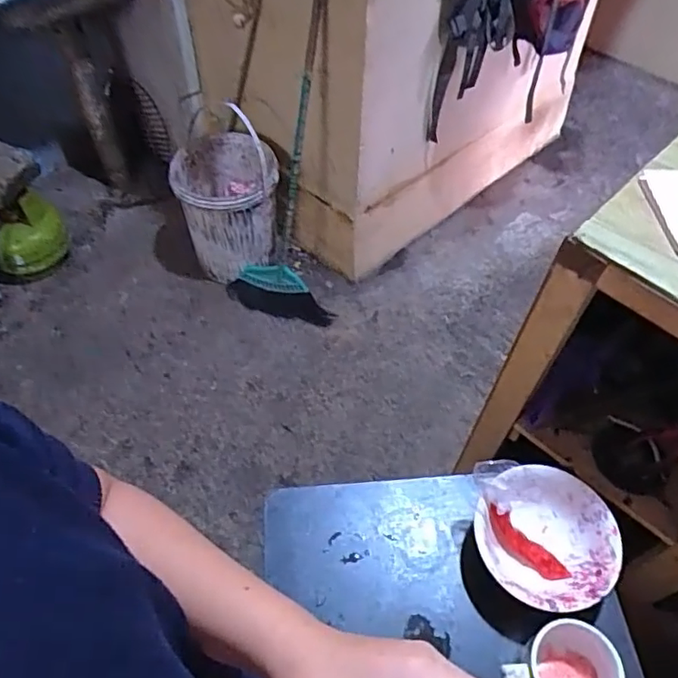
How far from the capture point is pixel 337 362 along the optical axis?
5.334 feet

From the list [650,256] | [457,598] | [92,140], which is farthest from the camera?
[92,140]

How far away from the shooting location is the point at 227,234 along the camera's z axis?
159.8cm

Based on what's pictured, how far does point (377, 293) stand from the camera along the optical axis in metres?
1.756

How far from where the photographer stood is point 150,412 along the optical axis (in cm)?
152.2

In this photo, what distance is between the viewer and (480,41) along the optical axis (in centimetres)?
139.3

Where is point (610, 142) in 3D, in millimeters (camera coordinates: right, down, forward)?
(936, -678, 2038)

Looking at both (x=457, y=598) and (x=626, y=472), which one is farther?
(x=626, y=472)

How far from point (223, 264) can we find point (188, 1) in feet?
2.185

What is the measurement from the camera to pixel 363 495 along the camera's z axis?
71.8cm

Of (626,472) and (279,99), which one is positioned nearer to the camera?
(626,472)

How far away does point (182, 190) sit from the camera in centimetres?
154.1

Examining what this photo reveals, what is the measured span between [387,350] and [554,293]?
1047 millimetres

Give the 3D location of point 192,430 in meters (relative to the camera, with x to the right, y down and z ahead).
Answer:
(-0.374, 0.235, 1.507)

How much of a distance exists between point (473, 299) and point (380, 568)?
119.2 centimetres

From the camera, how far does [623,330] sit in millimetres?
720

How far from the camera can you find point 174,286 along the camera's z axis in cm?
171.9

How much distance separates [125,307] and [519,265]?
3.904ft

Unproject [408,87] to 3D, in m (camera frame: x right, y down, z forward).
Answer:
(0.171, -0.623, 1.462)

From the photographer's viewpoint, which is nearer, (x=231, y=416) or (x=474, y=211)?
(x=231, y=416)

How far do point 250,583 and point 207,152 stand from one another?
1.501 meters

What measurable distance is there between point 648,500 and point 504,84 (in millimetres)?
1276

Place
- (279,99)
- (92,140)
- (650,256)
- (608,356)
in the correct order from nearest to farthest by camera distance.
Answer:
(650,256) < (608,356) < (279,99) < (92,140)
